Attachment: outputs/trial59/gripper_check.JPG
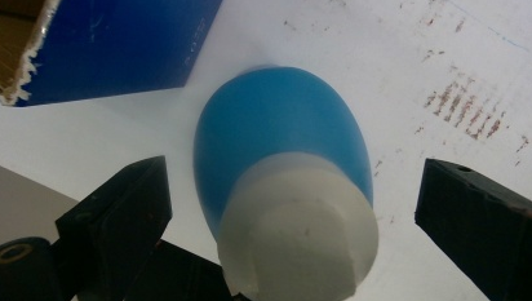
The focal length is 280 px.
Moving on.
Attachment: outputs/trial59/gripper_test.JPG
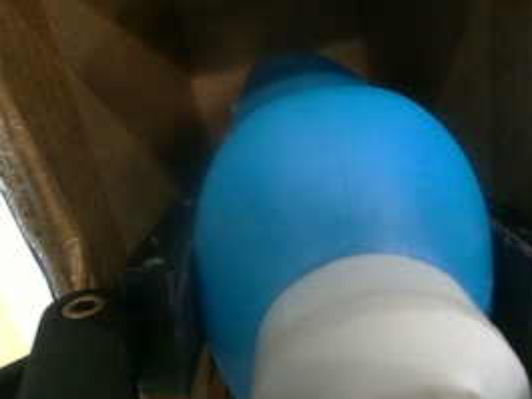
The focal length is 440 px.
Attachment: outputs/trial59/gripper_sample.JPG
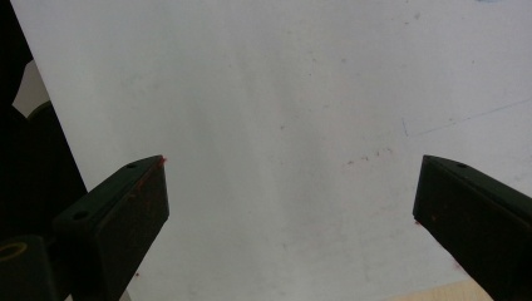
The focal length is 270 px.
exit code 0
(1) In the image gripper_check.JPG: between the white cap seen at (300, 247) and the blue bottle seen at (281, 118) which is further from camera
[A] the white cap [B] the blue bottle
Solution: [B]
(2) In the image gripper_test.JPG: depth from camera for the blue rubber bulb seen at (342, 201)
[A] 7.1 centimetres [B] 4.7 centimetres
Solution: [A]
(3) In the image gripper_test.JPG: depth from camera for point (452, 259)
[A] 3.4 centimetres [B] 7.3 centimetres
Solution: [B]
